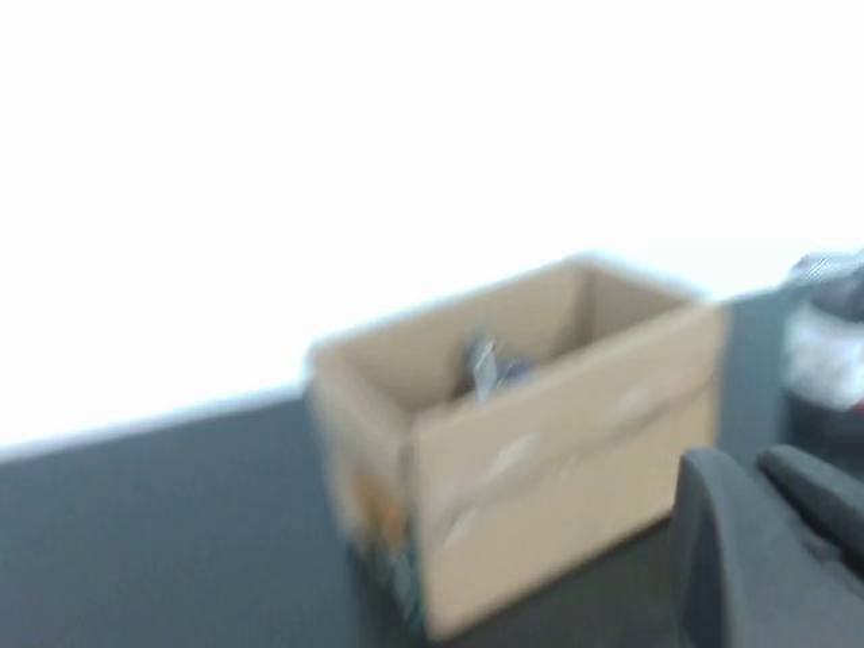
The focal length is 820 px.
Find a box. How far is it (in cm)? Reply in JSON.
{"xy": [469, 502], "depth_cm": 37.4}
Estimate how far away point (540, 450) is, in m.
0.384
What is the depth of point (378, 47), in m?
0.531
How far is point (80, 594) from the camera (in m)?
0.413
